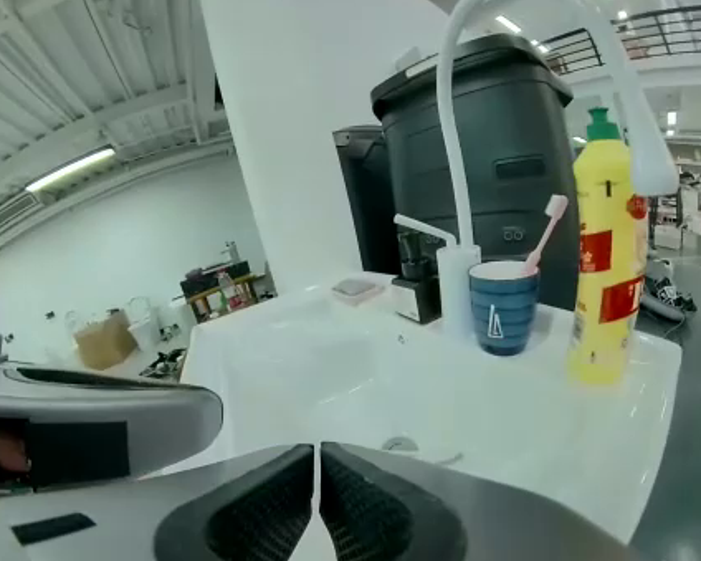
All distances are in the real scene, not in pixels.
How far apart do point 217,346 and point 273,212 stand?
14.53 inches

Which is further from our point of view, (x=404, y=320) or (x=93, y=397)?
(x=404, y=320)

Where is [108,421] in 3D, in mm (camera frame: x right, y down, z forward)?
(-74, 41, 48)

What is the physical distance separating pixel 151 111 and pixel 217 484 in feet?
11.604

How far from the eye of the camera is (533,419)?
209mm

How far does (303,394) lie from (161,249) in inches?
159.37

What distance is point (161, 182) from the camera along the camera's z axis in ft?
10.328

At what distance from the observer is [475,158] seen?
60.2cm

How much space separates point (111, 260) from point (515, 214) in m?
4.668

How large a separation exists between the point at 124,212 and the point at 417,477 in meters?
4.620

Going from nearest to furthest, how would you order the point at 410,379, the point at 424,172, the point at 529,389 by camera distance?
the point at 529,389
the point at 410,379
the point at 424,172

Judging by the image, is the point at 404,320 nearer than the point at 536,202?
Yes

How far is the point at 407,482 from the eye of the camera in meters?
0.061

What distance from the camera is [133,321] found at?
2.993m

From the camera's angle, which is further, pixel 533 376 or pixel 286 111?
pixel 286 111

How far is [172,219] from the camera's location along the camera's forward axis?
3282 mm

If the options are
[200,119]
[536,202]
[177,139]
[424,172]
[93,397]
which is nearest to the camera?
[93,397]

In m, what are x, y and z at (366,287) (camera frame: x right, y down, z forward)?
(0.034, 0.014, 0.545)

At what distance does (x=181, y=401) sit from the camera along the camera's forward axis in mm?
72

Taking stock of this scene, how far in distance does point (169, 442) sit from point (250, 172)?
72.0cm

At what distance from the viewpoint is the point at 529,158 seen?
0.521 meters

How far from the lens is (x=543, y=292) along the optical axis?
583 millimetres

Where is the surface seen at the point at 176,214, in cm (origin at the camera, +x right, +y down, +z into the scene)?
(-262.5, -110.5, 329.4)
